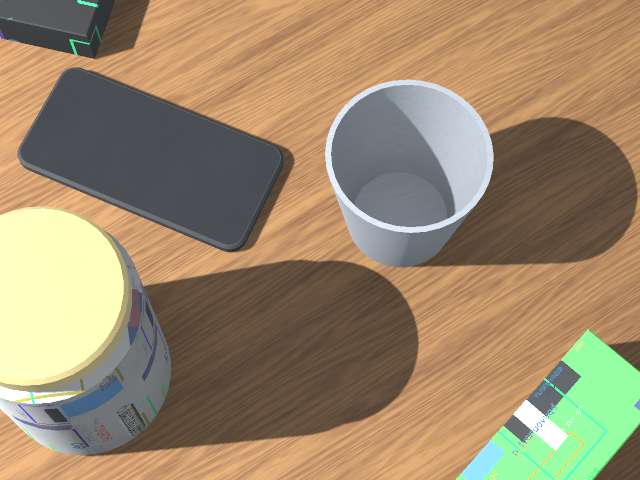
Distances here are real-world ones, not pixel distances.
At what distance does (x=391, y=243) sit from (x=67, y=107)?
216 mm

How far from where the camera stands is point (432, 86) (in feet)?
2.11

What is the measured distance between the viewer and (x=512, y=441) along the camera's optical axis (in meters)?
0.63

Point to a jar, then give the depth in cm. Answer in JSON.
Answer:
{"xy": [75, 334], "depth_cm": 53.9}

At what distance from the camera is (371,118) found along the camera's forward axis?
0.66m

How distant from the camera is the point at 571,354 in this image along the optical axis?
25.31 inches

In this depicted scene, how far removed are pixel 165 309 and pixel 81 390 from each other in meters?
0.14

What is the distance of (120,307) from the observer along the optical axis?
0.54 meters

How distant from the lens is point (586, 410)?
2.075 feet

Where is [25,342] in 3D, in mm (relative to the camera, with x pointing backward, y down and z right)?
(-538, 44, -127)

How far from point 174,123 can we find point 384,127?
0.421ft

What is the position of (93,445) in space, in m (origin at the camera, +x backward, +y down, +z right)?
(-0.638, 0.105, -0.116)

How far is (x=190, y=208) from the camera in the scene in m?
0.70

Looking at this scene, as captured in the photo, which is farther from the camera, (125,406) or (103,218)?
(103,218)

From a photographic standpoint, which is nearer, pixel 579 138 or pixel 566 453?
pixel 566 453

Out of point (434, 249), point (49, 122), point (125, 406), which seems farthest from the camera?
point (49, 122)

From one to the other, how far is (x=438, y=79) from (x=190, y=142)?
15.2 cm

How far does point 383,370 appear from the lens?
67.8cm

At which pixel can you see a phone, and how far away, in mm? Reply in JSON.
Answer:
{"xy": [152, 159], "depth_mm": 714}
